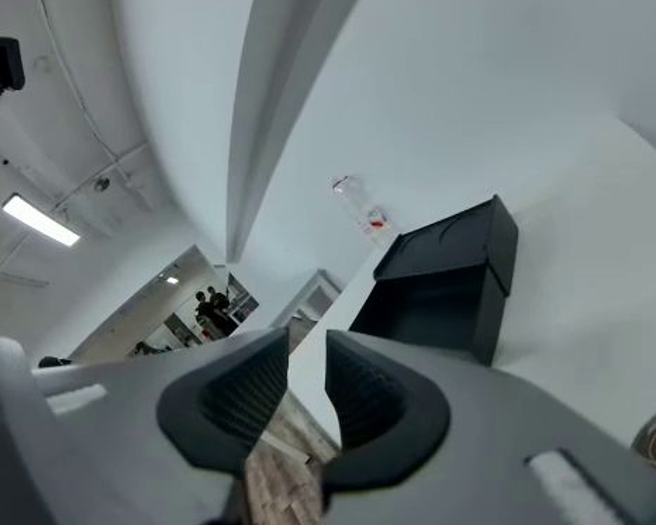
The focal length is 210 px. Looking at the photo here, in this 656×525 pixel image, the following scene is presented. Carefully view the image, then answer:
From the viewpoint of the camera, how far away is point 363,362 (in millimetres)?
87

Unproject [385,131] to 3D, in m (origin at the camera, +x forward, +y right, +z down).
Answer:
(0.502, 0.162, -0.348)

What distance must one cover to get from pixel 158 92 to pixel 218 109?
79.9 cm

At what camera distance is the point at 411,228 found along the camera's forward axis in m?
0.690

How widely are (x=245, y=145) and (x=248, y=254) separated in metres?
1.565

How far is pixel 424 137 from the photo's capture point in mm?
456

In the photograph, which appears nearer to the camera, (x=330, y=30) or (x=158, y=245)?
(x=330, y=30)

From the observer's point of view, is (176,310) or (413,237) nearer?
(413,237)

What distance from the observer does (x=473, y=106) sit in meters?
0.336

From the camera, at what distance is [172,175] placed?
1.775m

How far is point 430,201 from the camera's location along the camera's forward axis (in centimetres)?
58.2

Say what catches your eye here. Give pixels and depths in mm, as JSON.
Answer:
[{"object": "box", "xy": [446, 272], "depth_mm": 287}]

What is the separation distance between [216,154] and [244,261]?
1.909 meters

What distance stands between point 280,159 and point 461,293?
2.734 feet

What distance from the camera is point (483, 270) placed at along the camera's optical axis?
0.244m

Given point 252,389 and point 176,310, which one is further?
point 176,310

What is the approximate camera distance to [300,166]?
79.5 centimetres

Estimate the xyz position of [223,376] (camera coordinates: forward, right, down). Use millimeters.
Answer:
(69, -37, 43)
